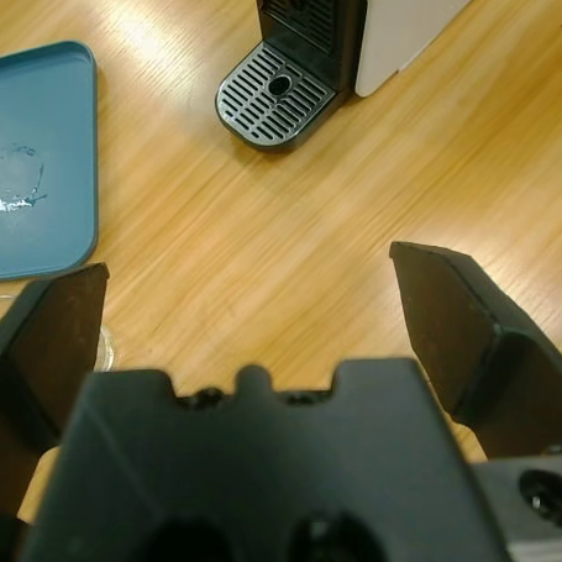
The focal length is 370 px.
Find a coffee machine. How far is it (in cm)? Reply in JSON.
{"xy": [343, 30], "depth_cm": 23.6}
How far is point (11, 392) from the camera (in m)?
0.075
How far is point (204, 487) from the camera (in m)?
0.043
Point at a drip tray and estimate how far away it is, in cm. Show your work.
Location: (269, 99)
Edge pixels: (245, 138), (297, 66)
Span in the image = sqrt((297 - 245)^2 + (138 - 66)^2) = 89 px
Real span: about 7.3 cm
Distance = focal length * real span / span in the image = 370 * 7.3 / 89 = 30.3 cm
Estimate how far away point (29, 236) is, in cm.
33.9
